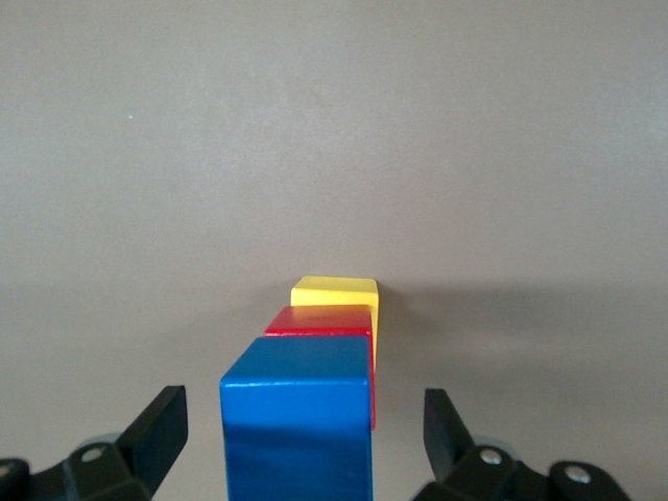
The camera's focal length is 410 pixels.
Q: How far apart, point to point, are the spot at pixel (643,349) and the blue block at (297,423) (inches)?
A: Somewhere around 10.0 inches.
Q: Let me know the depth of the spot at pixel (217,431). (in inches)
A: Depth: 11.6 inches.
Q: So how far is the spot at pixel (217,431) from the spot at pixel (248,377) (inches)?
A: About 7.7 inches, straight-line.
